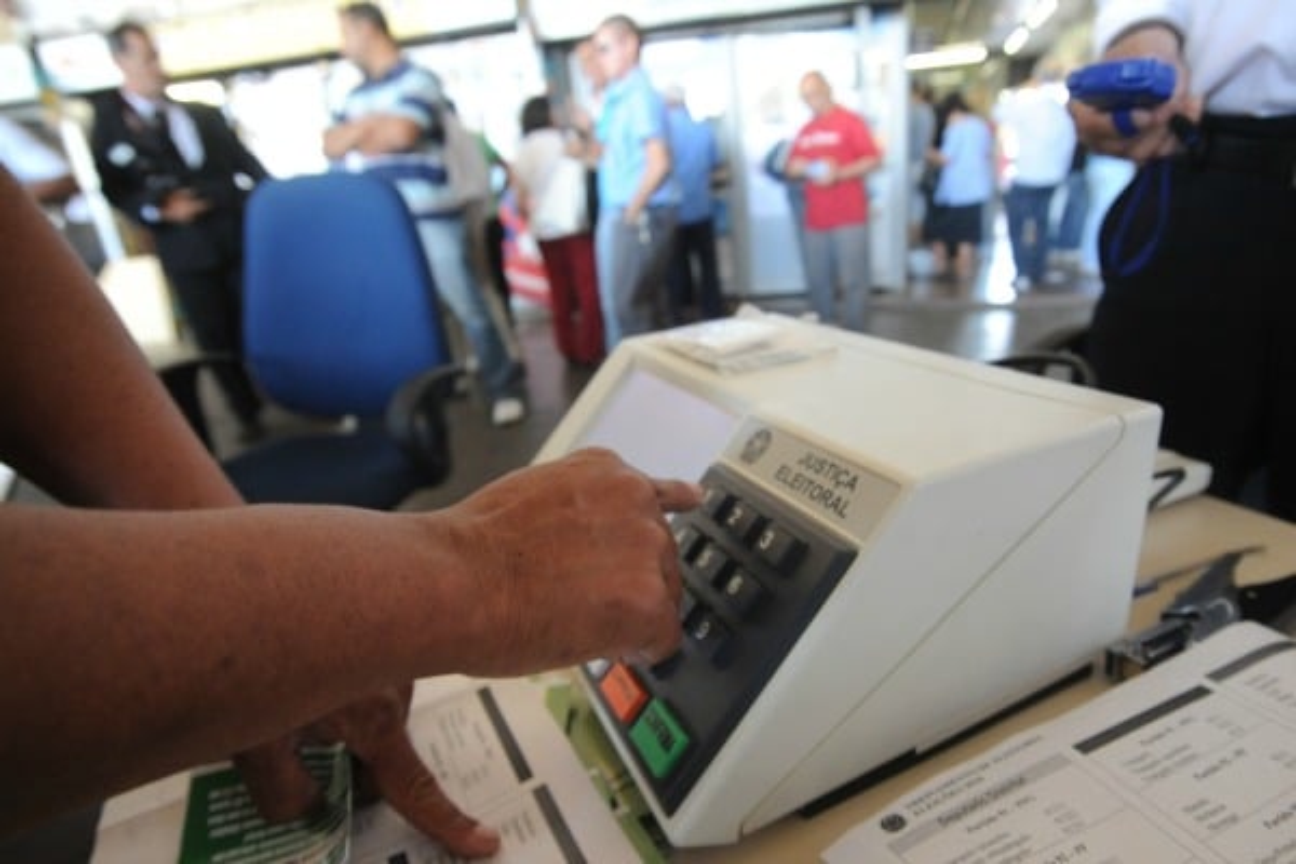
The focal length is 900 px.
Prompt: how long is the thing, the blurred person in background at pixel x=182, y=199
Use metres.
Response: 1.30

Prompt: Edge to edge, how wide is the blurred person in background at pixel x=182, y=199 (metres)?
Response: 0.43

